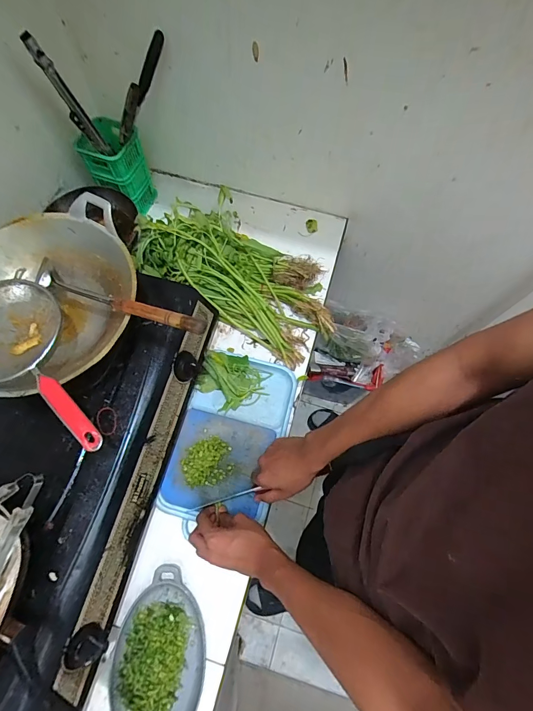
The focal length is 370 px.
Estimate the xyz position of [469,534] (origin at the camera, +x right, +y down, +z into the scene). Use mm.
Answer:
(168, 148, 303)

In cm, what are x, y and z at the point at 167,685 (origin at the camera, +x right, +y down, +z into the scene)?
(-14.6, 48.6, 53.8)

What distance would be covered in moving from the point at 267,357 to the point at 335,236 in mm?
360

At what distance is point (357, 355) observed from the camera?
3.916 ft

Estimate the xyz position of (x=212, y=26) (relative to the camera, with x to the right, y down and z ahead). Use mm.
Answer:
(-86, -526, 585)

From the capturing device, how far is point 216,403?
703mm

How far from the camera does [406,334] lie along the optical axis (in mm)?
1225

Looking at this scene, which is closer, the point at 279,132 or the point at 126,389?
the point at 126,389

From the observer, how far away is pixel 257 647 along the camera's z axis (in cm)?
123.7

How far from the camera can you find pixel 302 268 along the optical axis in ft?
2.60

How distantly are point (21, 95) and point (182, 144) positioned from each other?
314mm

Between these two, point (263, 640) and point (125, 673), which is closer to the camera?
point (125, 673)

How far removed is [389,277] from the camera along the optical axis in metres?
1.01

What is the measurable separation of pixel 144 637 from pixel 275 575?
262 millimetres

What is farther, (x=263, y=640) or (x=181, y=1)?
(x=263, y=640)

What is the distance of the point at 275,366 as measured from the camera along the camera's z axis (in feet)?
2.38

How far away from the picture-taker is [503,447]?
30.2 cm

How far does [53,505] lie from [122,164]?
25.76 inches

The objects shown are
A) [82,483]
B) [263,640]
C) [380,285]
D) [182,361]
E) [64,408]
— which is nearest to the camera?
[64,408]

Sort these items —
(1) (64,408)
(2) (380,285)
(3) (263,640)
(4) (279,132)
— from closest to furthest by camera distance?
1. (1) (64,408)
2. (4) (279,132)
3. (2) (380,285)
4. (3) (263,640)

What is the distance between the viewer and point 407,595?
32.2 centimetres

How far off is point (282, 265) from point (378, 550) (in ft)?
1.88

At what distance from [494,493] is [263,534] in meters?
0.34
